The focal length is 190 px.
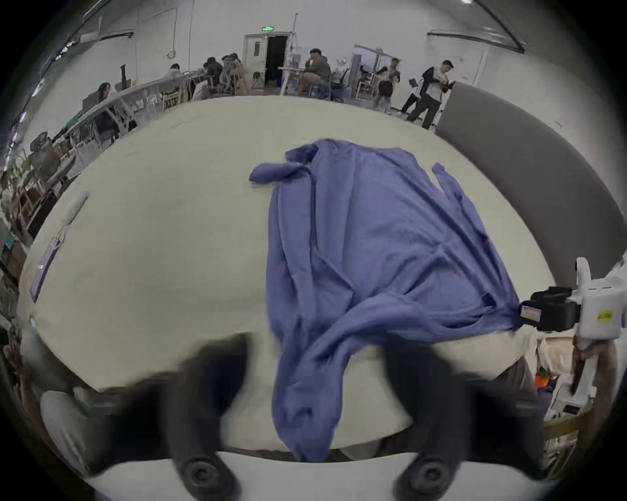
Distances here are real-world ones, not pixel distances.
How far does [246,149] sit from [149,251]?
29.4 cm

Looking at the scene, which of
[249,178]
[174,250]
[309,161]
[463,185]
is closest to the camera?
[174,250]

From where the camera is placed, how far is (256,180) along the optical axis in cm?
28.9

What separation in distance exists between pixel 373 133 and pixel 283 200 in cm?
52.8

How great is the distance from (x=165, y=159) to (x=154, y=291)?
35.0 cm

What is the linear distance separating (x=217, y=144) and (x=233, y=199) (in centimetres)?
24.5

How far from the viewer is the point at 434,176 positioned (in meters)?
0.44

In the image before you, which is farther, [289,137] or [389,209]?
[289,137]

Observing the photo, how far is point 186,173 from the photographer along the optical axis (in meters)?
0.28

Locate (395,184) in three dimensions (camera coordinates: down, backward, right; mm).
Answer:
(-138, -346, 170)

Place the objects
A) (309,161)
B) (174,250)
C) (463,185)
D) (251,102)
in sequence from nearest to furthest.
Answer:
(174,250) < (309,161) < (463,185) < (251,102)

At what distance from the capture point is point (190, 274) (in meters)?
0.18

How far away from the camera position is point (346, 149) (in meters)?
0.40

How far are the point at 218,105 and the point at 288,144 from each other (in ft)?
2.33

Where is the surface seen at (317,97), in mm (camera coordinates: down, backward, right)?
(-3741, -3513, 90)

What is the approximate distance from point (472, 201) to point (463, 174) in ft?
0.83

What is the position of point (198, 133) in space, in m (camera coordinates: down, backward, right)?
(-0.346, -0.407, -0.341)

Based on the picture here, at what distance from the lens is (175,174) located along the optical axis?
28.0cm

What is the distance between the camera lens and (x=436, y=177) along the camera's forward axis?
43.7 cm

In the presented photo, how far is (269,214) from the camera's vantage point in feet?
0.82

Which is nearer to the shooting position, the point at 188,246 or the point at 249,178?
the point at 188,246

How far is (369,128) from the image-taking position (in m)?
0.61

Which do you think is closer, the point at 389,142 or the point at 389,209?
the point at 389,209
